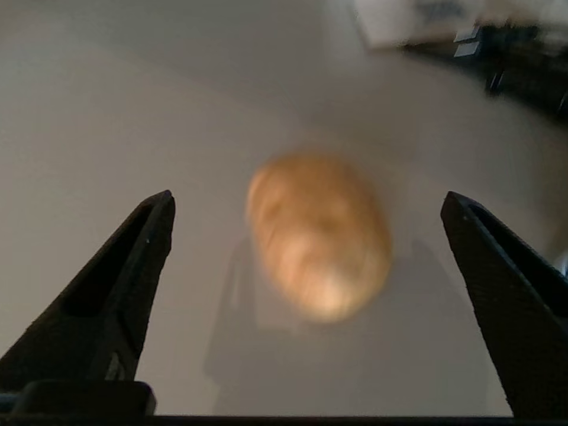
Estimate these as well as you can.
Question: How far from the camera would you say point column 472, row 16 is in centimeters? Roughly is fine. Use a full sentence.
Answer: The z-distance from the camera to point column 472, row 16 is 30 cm.

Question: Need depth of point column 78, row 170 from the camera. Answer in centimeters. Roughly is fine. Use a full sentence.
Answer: The distance from the camera to point column 78, row 170 comes out to 22 cm.

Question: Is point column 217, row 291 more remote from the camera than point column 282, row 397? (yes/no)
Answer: Yes

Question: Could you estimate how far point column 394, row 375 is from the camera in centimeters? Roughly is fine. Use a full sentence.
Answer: The range from the camera to point column 394, row 375 is 16 cm.

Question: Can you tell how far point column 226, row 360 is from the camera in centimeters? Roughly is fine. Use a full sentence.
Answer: From the lens, point column 226, row 360 is about 16 cm away.

